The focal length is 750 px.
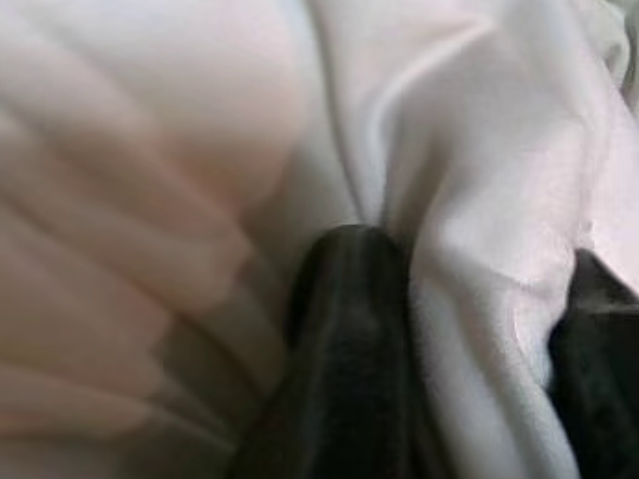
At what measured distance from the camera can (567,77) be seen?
0.341 ft

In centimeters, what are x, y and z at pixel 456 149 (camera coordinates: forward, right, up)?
(8.8, 1.6, 1.1)

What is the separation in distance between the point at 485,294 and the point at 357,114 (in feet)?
0.124

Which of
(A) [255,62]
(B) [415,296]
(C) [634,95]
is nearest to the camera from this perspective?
(B) [415,296]

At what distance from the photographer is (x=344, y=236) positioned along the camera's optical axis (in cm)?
8.7

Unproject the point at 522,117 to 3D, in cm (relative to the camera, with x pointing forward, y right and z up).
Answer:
(8.9, 2.5, 1.5)

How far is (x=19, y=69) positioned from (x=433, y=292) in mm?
51

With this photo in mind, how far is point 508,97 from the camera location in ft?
0.304

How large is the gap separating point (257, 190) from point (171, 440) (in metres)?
0.034

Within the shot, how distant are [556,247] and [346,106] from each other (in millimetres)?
36

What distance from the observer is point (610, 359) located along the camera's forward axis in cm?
6.1

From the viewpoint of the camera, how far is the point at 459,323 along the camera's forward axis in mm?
68

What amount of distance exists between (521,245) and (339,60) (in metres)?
0.040

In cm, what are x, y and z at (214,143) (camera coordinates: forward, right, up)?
(9.6, -1.3, 1.2)

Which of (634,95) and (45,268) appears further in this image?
(634,95)

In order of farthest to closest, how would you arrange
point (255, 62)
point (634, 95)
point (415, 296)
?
point (634, 95)
point (255, 62)
point (415, 296)

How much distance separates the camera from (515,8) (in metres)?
0.109

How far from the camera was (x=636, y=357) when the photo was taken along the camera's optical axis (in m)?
0.060

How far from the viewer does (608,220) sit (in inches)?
3.86

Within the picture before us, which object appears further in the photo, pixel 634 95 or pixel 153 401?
pixel 634 95

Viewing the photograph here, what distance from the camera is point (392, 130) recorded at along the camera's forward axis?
97mm

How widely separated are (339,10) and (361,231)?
1.29 inches
